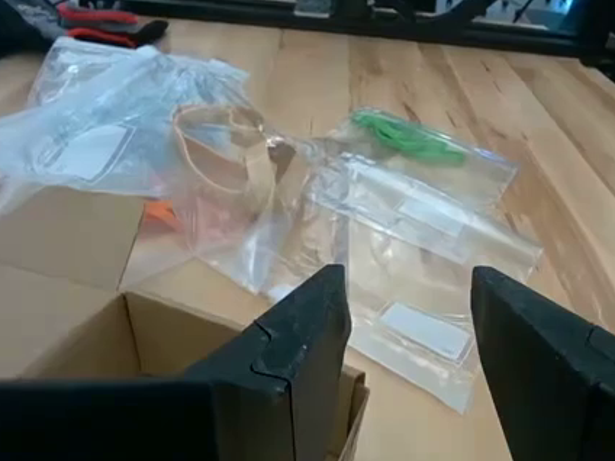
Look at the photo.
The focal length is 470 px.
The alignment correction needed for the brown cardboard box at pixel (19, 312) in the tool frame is 0.15 metres to the left and 0.05 metres down.
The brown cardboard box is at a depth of 0.19 metres.
